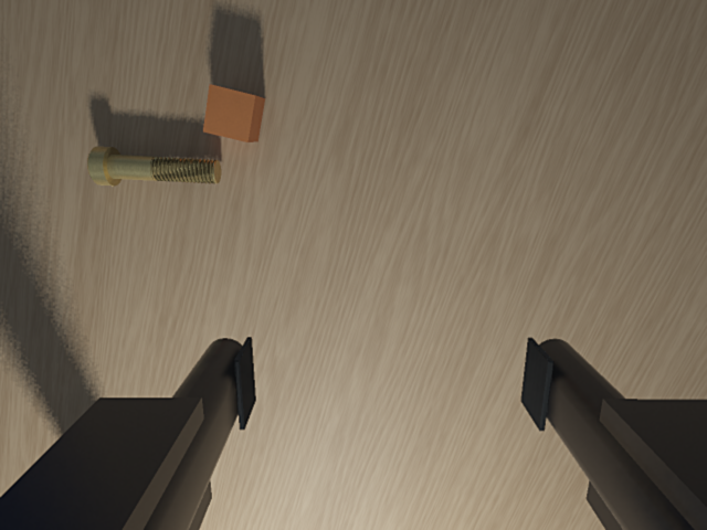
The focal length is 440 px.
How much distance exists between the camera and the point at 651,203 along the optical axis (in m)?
0.301

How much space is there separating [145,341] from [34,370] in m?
0.095

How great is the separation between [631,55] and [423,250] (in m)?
0.175

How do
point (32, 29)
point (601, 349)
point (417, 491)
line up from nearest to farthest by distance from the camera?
point (32, 29) → point (601, 349) → point (417, 491)

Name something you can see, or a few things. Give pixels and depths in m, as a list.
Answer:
- bolt (148, 168): 0.282 m
- block (233, 114): 0.264 m

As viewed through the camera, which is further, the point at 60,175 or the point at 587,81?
the point at 60,175

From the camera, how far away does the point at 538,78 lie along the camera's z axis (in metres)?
0.280

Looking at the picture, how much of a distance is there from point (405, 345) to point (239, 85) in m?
0.215

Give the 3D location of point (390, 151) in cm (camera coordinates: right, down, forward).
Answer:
(2.5, -7.5, 29.5)

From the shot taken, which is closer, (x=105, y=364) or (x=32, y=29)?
(x=32, y=29)

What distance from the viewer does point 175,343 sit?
0.339 metres

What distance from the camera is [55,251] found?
0.320 meters

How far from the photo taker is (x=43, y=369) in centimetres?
34.8

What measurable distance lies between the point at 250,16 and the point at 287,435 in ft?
1.001

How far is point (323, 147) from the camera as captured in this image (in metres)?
0.295

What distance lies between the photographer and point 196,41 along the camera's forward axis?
0.913 feet

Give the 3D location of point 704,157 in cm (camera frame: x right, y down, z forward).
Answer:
(23.0, -7.1, 29.2)

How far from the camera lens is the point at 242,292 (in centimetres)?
32.6
